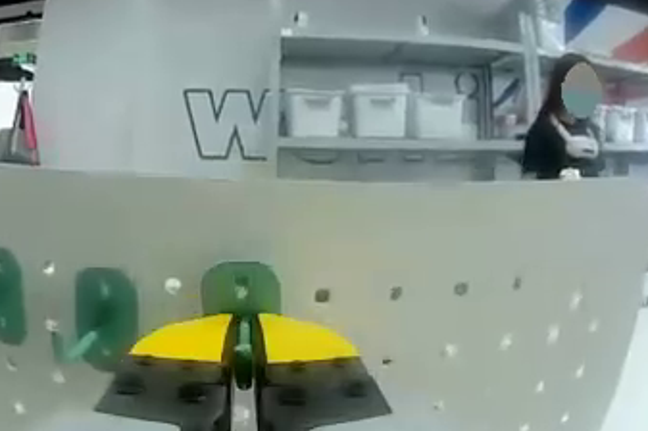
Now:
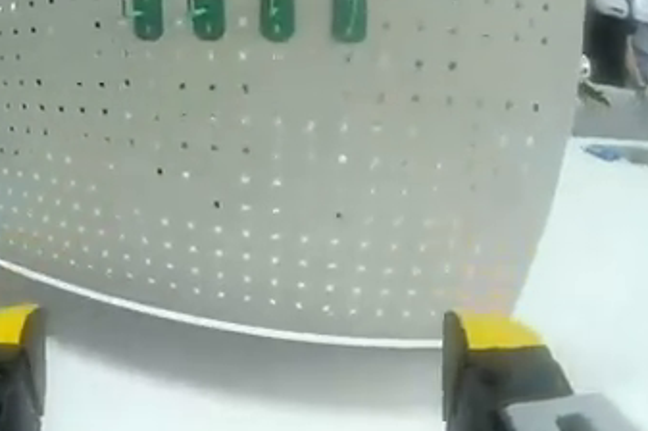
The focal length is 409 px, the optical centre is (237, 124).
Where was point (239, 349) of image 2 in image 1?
out of view
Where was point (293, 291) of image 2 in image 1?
out of view
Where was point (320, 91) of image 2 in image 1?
out of view
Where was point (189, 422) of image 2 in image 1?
out of view
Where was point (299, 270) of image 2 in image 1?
out of view
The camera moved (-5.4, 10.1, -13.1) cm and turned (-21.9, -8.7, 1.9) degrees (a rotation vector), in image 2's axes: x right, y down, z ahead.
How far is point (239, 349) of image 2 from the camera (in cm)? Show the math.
Match in image 1: out of view, so can't triangulate
Depth by eye ≈ 36.3 cm
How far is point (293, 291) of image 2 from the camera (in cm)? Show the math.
Match in image 1: out of view, so can't triangulate
Depth by eye ≈ 35.4 cm
